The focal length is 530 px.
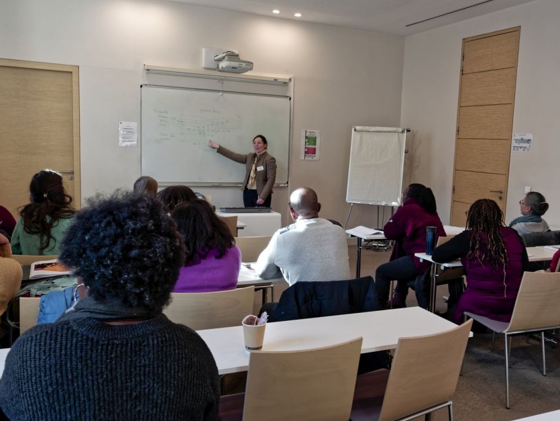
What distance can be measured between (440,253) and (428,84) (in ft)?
14.8

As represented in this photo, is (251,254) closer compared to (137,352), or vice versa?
(137,352)

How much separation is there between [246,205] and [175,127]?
1349 millimetres

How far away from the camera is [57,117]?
6493mm

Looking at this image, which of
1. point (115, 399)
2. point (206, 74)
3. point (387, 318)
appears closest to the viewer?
point (115, 399)

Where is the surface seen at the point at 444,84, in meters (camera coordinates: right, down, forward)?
(2.26, -1.72, 7.15)

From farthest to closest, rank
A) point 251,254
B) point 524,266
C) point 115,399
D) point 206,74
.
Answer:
point 206,74, point 251,254, point 524,266, point 115,399

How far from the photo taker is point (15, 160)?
254 inches

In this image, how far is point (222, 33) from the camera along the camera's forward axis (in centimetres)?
696

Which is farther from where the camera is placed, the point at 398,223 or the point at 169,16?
the point at 169,16

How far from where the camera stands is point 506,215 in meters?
6.15

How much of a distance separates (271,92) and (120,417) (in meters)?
6.50

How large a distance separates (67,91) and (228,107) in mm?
1902

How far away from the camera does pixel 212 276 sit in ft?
8.49

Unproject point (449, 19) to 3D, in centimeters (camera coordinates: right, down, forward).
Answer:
(219, -247, 678)

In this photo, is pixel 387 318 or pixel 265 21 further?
pixel 265 21

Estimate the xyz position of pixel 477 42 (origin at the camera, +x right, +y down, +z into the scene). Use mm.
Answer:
(2489, -2109, 6543)

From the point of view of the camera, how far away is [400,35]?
25.9ft

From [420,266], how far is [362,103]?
13.5 ft

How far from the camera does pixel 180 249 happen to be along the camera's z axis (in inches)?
50.0

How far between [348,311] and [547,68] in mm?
4429

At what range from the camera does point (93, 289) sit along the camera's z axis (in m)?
1.17

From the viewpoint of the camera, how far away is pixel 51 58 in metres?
6.32
